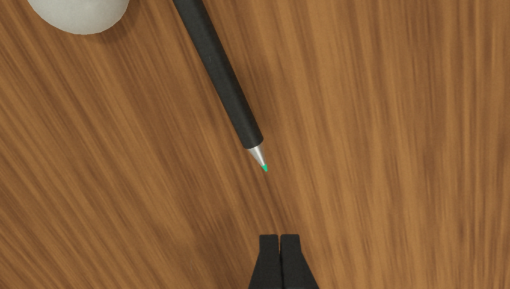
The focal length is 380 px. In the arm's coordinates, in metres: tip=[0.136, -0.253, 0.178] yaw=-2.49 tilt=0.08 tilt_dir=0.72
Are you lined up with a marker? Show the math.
Marker: at (222, 75)
Where the gripper would land: (283, 108)
Offset right in the image ≈ -0.033 m
Offset up in the image ≈ 0.025 m
Image right, in the arm's axes = (cos(yaw), sin(yaw)) = (cos(-2.49), sin(-2.49)) = (-0.795, -0.606)
Image up, in the arm's axes = (-sin(yaw), cos(yaw)) = (0.606, -0.795)
Move = offset right * image right + offset up * image up = -0.033 * (-0.795, -0.606) + 0.025 * (0.606, -0.795) = (0.041, 0.000) m
Goal = tip + move = (0.136, -0.253) + (0.041, 0.000) = (0.177, -0.253) m
Length of the move = sqrt(0.041^2 + 0.000^2) = 0.041 m
Lined up (within 0.02 m)? 0.041 >= 0.02, so no
